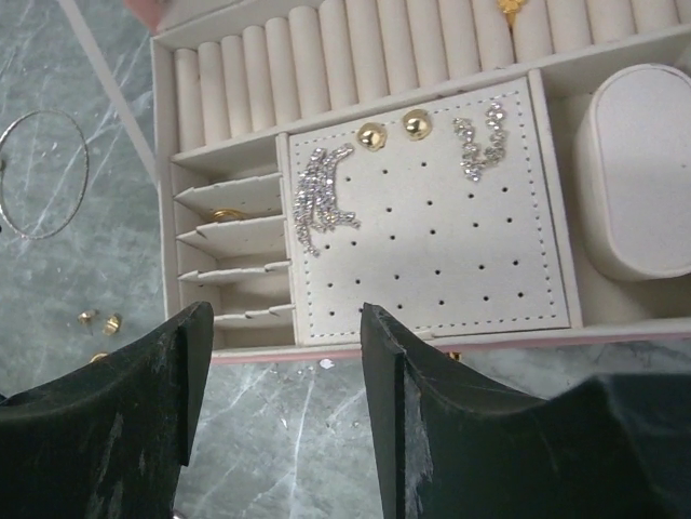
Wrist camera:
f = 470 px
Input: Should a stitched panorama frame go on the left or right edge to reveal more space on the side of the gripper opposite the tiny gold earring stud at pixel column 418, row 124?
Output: Left
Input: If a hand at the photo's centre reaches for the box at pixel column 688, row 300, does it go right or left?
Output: Right
